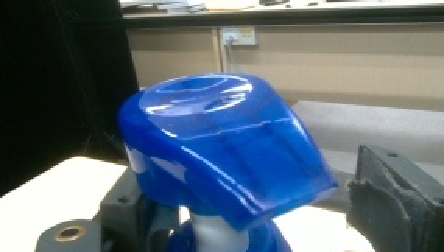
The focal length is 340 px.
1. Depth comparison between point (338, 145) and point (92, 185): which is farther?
point (338, 145)
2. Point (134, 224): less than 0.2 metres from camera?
Yes
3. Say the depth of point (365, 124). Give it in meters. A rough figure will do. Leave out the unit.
1.9
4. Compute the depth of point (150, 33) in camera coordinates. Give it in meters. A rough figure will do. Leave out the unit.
1.7
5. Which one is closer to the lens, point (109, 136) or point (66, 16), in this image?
point (66, 16)
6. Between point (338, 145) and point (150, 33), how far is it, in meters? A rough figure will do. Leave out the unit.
1.1
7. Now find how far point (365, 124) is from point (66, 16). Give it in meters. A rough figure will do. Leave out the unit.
1.5
